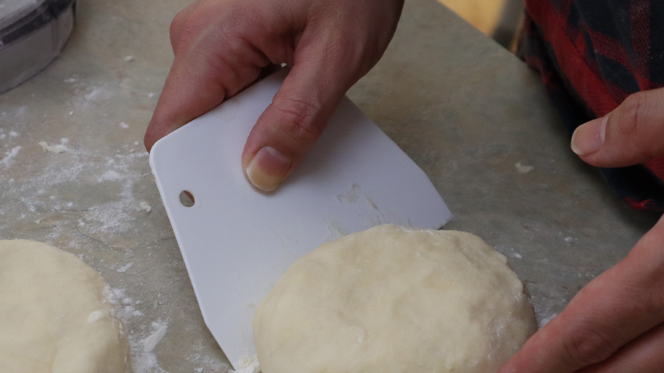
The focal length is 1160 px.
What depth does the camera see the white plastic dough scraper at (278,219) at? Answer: Approximately 57.2 cm
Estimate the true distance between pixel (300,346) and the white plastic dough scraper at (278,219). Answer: Approximately 7.8 cm
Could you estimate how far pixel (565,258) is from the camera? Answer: Approximately 61.9 cm
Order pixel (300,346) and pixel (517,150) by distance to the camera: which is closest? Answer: Pixel (300,346)
